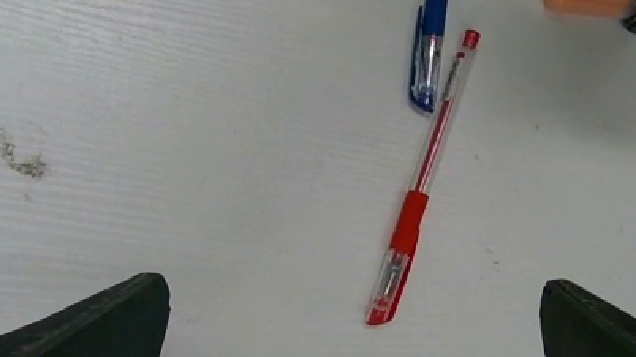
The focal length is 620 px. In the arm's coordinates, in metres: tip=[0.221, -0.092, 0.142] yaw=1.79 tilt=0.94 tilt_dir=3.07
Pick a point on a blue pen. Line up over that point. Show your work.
Blue pen: at (431, 26)
Going straight down, the gripper lands at: (250, 257)
Offset right in the picture ≈ 0.080 m
Offset up in the picture ≈ 0.107 m
Picture right, in the arm's axes = (cos(yaw), sin(yaw)) = (cos(1.79), sin(1.79)) = (-0.217, 0.976)
Picture up, in the arm's axes = (-sin(yaw), cos(yaw)) = (-0.976, -0.217)
Move = offset right · picture right + offset up · picture up = 0.080 · (-0.217, 0.976) + 0.107 · (-0.976, -0.217) = (-0.122, 0.055) m
Target = tip + move = (0.221, -0.092) + (-0.122, 0.055) = (0.099, -0.037) m
Distance to move = √((-0.122)² + 0.055²) = 0.134 m
Lined up to begin with (within 0.02 m)? 0.134 ≥ 0.02, so no
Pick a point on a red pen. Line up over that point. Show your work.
Red pen: at (399, 259)
Going straight down, the gripper lands at: (250, 257)
Offset right in the picture ≈ 0.067 m
Offset up in the picture ≈ -0.002 m
Picture right, in the arm's axes = (cos(yaw), sin(yaw)) = (cos(1.79), sin(1.79)) = (-0.217, 0.976)
Picture up, in the arm's axes = (-sin(yaw), cos(yaw)) = (-0.976, -0.217)
Move = offset right · picture right + offset up · picture up = 0.067 · (-0.217, 0.976) + (-0.002) · (-0.976, -0.217) = (-0.013, 0.066) m
Target = tip + move = (0.221, -0.092) + (-0.013, 0.066) = (0.208, -0.026) m
Distance to move = √((-0.013)² + 0.066²) = 0.067 m
Lined up to begin with (within 0.02 m)? 0.067 ≥ 0.02, so no
